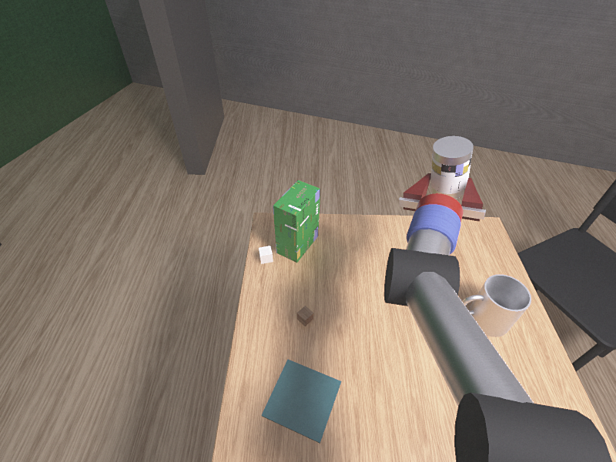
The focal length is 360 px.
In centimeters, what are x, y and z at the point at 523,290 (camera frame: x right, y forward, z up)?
(42.0, 71.0, -11.6)

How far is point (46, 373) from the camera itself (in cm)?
156.9

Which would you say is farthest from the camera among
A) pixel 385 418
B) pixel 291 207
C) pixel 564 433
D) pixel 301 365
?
pixel 291 207

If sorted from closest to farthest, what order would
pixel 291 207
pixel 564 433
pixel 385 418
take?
pixel 564 433 → pixel 385 418 → pixel 291 207

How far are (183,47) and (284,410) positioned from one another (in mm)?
2068

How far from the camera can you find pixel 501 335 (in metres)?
0.74

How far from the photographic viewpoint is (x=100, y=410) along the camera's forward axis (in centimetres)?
147.1

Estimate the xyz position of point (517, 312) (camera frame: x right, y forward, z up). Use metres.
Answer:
(0.387, 0.672, -0.150)

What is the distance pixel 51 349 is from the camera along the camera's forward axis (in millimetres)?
1643

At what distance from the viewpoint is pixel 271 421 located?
626 mm

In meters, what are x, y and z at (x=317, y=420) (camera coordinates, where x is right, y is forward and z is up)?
(0.016, 0.625, -0.324)

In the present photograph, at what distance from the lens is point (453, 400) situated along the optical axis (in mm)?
655

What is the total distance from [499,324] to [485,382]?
17.15 inches

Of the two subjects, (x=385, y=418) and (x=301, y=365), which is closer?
(x=385, y=418)

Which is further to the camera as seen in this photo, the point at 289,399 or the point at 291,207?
the point at 291,207

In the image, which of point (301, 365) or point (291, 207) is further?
point (291, 207)

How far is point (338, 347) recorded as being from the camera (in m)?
0.72

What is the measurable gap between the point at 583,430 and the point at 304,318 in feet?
1.67

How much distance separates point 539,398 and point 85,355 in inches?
68.10

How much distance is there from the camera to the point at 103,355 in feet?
5.34

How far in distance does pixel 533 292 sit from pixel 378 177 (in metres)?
1.79

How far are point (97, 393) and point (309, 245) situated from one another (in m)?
1.25

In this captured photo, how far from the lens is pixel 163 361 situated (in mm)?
1613
